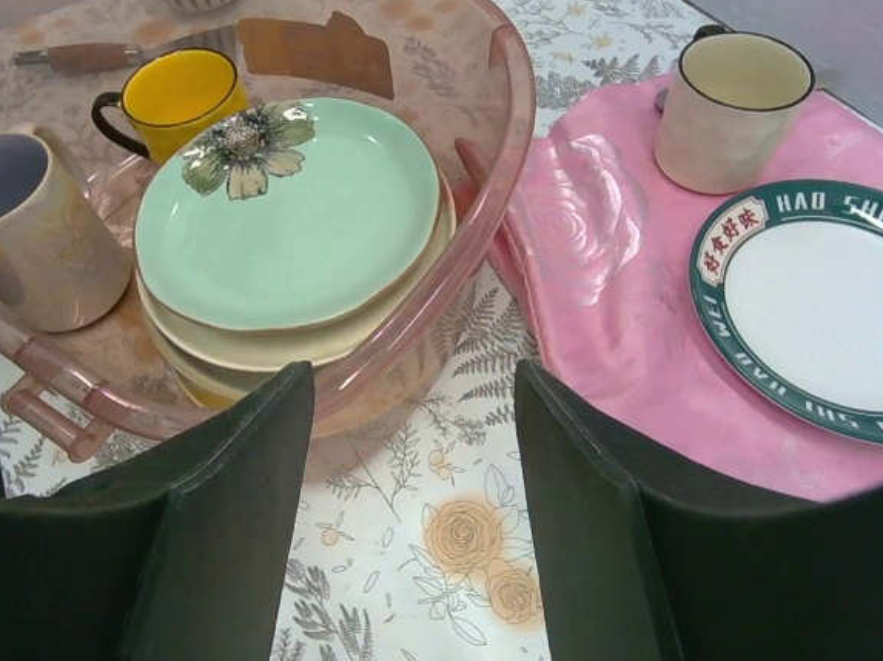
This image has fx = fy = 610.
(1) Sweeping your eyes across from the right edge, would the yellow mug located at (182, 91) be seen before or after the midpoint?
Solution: after
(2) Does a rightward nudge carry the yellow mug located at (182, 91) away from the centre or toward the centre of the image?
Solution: toward the centre
